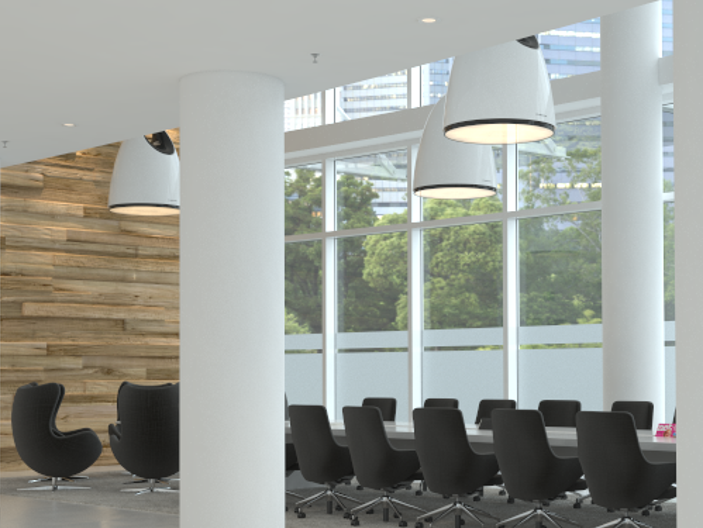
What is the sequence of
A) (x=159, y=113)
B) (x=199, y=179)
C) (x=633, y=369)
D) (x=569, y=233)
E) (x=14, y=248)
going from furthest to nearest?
1. (x=14, y=248)
2. (x=569, y=233)
3. (x=633, y=369)
4. (x=159, y=113)
5. (x=199, y=179)

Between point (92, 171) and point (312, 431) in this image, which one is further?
point (92, 171)

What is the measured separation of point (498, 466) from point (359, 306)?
308 inches

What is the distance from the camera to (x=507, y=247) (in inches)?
597

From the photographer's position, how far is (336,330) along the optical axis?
1741 cm

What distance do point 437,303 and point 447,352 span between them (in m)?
0.66

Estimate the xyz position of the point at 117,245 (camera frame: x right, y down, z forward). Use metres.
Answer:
(-3.19, -0.24, 17.44)

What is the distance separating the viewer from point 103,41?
7.21m

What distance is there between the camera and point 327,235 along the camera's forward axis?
17.4m

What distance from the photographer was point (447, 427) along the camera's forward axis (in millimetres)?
9306

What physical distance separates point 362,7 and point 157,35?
4.18ft

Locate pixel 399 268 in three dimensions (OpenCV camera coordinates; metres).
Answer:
(0.64, 0.06, 16.66)

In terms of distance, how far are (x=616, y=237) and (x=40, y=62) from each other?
717 cm

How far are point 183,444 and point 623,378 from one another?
253 inches

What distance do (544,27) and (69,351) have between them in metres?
11.4

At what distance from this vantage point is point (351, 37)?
705 centimetres

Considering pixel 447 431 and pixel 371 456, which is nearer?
pixel 447 431

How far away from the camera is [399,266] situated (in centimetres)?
1666

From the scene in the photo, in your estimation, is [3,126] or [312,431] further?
[312,431]

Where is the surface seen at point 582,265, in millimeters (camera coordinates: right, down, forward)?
(2711, 15, 14538)

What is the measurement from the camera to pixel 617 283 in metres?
13.1

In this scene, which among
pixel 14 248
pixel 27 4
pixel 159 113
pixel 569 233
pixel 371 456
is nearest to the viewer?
pixel 27 4

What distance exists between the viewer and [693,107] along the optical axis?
196 inches
